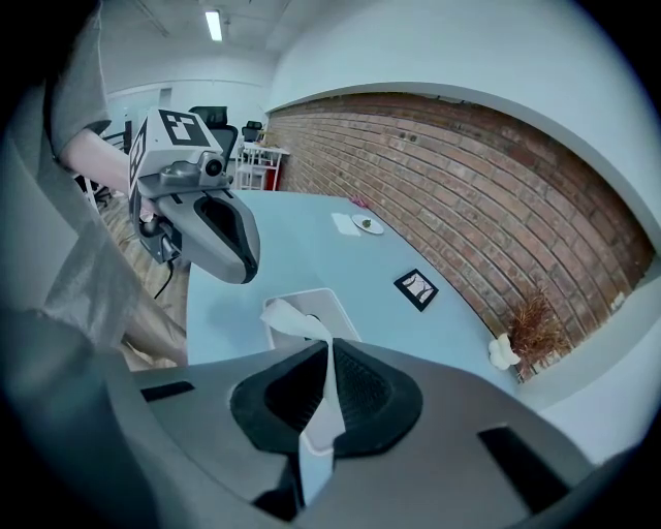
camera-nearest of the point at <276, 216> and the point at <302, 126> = the point at <276, 216>
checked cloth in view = no
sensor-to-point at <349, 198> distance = 90 centimetres
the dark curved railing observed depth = no dark curved railing visible
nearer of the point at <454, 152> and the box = the box
